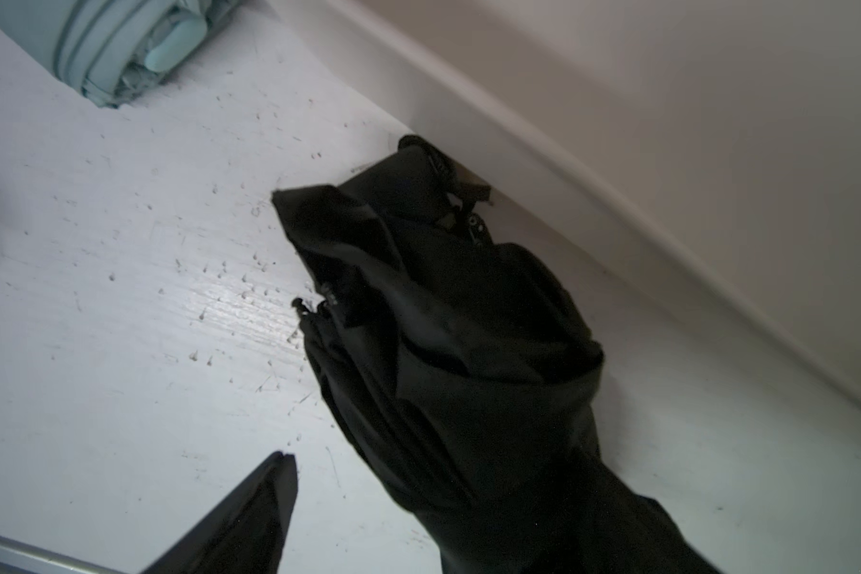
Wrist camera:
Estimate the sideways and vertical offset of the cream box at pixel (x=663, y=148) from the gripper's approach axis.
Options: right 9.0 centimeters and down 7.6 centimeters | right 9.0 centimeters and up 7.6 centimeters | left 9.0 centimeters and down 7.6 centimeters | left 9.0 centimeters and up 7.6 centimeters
right 9.0 centimeters and up 7.6 centimeters
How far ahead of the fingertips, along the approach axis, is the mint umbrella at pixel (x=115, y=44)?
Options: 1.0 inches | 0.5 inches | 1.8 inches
1.8 inches
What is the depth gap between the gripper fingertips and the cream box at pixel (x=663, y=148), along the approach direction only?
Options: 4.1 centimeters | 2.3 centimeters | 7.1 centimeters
7.1 centimeters
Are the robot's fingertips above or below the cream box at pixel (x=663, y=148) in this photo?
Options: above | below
below
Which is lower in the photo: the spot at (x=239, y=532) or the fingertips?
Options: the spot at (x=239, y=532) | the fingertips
the spot at (x=239, y=532)
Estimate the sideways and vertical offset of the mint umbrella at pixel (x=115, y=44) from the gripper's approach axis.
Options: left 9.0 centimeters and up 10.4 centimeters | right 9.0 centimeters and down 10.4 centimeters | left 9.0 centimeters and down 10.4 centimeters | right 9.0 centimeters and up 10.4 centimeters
left 9.0 centimeters and up 10.4 centimeters
